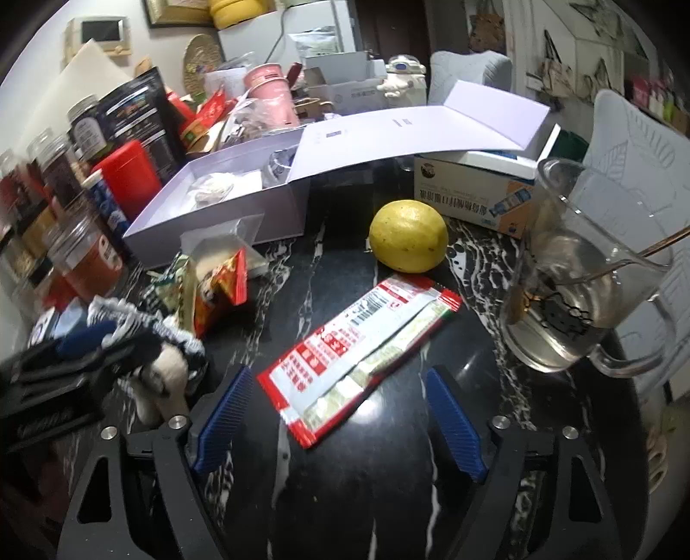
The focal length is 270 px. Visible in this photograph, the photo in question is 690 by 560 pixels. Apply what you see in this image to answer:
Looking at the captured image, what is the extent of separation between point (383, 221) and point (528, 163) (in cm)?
14.6

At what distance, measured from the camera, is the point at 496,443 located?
63mm

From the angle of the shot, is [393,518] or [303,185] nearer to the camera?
[393,518]

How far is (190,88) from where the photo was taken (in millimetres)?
456

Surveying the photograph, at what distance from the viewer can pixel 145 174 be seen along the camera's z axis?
295 mm

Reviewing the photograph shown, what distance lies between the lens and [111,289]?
9.82 inches

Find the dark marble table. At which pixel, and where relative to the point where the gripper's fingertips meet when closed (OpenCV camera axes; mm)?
[388,495], offset (24, 69, -21)

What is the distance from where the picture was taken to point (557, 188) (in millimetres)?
75

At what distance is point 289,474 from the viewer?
4.85 inches

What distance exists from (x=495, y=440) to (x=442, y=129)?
28.6cm

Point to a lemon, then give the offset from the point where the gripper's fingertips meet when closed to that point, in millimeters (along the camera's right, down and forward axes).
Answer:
(408, 237), offset (44, -73, 38)

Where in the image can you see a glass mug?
(578, 284)

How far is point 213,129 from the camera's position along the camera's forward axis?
40.9 centimetres

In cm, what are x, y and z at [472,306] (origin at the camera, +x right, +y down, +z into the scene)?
(9.6, 0.9, 17.6)

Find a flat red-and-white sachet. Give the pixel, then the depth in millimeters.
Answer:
(357, 353), 154 millimeters

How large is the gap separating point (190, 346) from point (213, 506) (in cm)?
11.2

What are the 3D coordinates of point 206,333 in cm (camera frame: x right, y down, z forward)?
(-10.9, 3.3, 19.7)

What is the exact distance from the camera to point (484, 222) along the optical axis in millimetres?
223

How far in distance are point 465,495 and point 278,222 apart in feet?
0.853

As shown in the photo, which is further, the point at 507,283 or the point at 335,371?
the point at 507,283

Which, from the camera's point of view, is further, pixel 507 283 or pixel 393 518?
pixel 507 283
